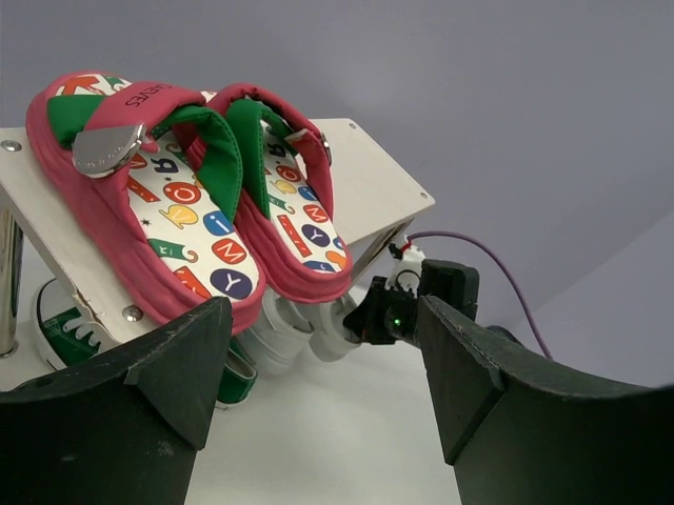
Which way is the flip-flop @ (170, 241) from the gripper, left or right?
Looks like left.
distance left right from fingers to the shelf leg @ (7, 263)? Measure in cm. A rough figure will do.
28 centimeters to the left, more or less.
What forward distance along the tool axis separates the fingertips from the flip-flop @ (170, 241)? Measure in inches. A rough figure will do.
Approximately 3 inches.
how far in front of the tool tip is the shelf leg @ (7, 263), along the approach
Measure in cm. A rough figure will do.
Around 14 centimeters to go.
